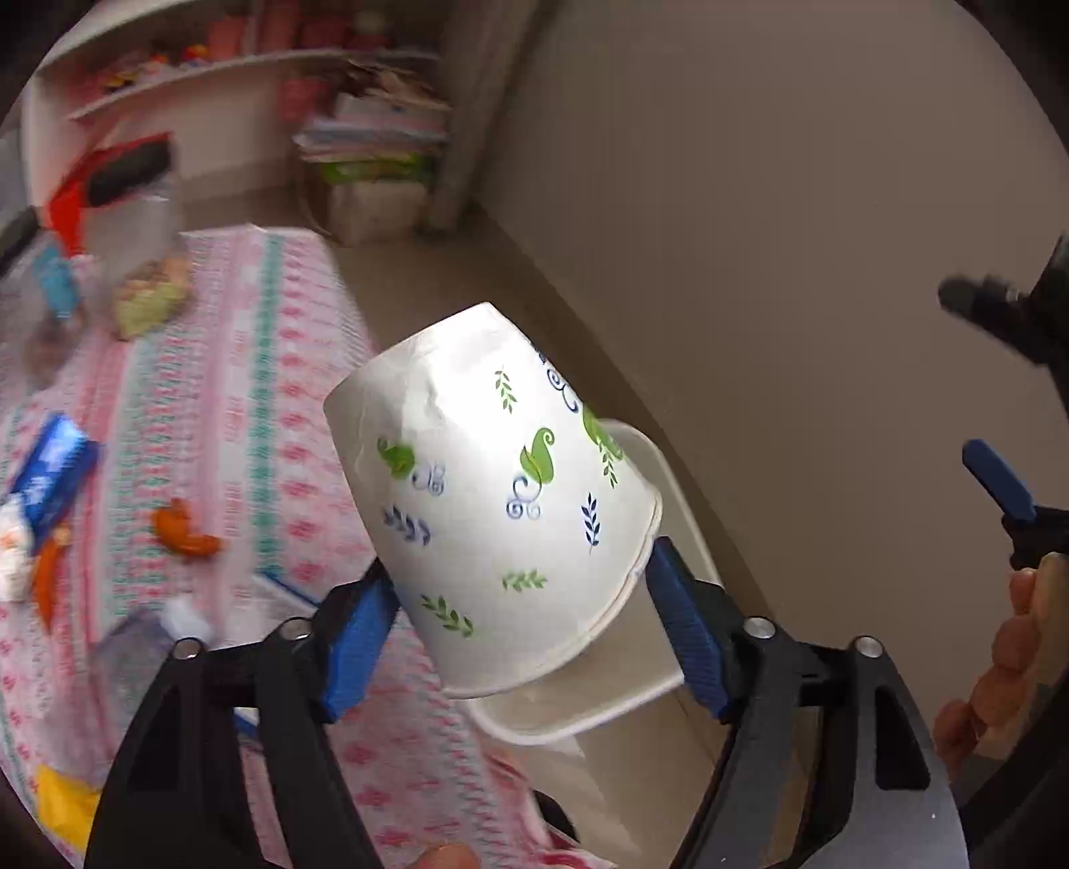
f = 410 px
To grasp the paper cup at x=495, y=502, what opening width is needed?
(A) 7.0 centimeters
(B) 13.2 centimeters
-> A
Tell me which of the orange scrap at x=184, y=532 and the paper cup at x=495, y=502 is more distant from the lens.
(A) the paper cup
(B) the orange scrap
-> B
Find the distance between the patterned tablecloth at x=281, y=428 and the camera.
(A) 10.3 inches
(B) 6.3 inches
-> A
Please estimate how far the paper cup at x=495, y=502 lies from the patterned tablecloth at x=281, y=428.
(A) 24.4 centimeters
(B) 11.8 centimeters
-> A
